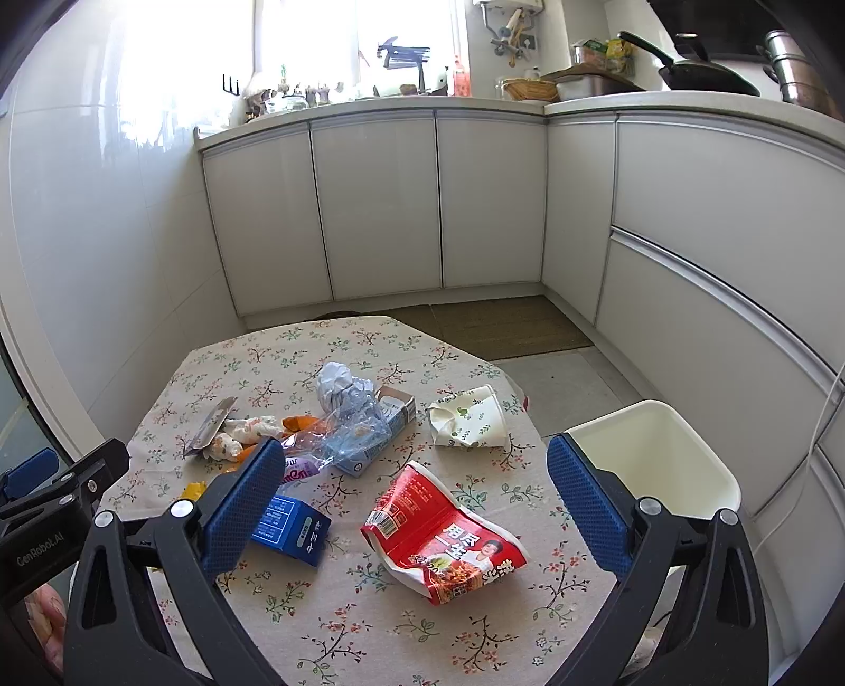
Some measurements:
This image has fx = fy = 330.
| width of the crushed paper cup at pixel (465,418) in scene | 8.3 centimetres |
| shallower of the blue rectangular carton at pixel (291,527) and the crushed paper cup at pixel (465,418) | the blue rectangular carton |
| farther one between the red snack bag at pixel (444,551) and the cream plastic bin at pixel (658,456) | the cream plastic bin |
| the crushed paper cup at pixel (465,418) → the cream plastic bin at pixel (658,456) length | 32.7 centimetres |
